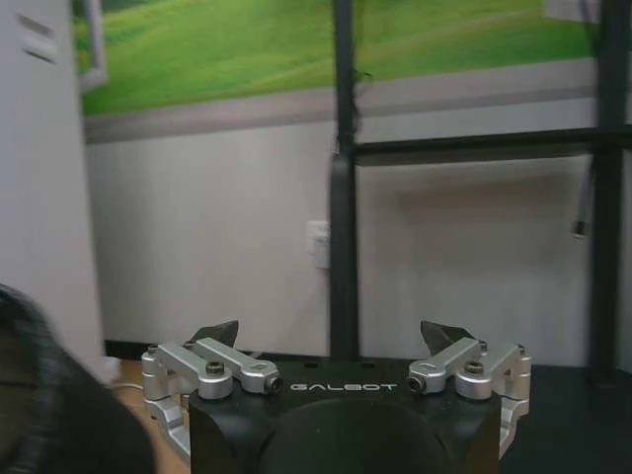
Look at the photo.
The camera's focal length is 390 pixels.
**How far is the spot at pixel (418, 294) located from the spot at pixel (557, 447)?
A. 91.1 cm B. 10.0 cm C. 20.9 cm D. 43.6 cm**
D

**Could you figure out which of the spot at pixel (268, 281) and the spot at pixel (557, 447) is farther away?
A. the spot at pixel (268, 281) B. the spot at pixel (557, 447)**
A

**Depth to the spot at pixel (380, 257), please.
A. 99.9 cm B. 54.5 cm C. 183.2 cm D. 29.8 cm**
A

